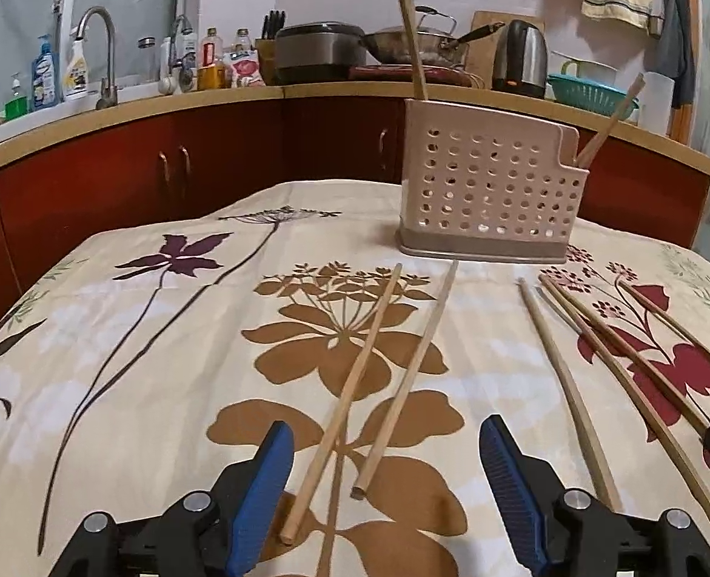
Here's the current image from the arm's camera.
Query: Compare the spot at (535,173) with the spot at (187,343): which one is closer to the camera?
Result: The spot at (187,343) sits closer.
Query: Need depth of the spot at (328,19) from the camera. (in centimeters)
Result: The depth is 130.8 centimeters.
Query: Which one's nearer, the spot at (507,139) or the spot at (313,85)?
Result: The spot at (507,139), it seems.
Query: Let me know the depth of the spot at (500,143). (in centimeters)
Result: I'd estimate 29.2 centimeters.
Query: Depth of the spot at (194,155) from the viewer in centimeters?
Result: 76.7 centimeters from the camera.
